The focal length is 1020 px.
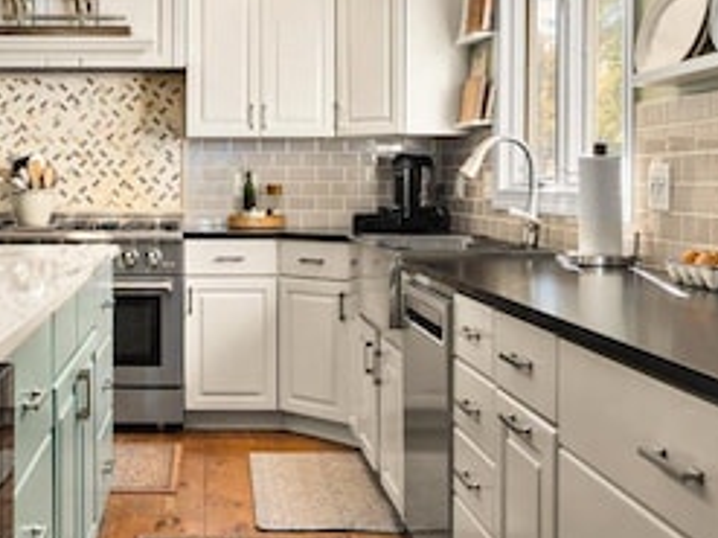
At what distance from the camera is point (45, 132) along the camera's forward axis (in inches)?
198

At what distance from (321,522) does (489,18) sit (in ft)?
7.00

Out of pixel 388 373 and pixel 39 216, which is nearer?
pixel 388 373

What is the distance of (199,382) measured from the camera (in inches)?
185

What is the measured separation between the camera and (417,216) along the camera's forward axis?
15.4 ft

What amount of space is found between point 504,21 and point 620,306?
7.78 feet

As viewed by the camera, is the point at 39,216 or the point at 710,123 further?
the point at 39,216

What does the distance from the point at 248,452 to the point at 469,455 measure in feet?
6.87

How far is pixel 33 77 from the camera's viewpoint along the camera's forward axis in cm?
498

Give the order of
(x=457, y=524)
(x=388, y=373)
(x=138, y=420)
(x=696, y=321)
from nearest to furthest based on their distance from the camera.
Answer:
(x=696, y=321) < (x=457, y=524) < (x=388, y=373) < (x=138, y=420)

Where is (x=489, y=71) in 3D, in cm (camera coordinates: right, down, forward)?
(53, -84, 441)

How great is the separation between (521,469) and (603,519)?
1.34 feet

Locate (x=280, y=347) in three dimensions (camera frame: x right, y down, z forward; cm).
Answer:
(-37, 36, 474)

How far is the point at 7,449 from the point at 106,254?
60.4 inches

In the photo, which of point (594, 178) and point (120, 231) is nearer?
point (594, 178)

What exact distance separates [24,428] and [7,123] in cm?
363

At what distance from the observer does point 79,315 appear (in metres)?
2.46

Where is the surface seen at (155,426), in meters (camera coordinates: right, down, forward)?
(-0.94, 0.72, 4.68)

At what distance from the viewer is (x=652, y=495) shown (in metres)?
1.53

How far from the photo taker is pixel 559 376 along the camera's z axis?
190 centimetres

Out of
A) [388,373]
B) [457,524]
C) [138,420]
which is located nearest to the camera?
[457,524]

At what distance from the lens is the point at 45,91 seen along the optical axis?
5.01 meters

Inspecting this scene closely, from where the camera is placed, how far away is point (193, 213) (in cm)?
515
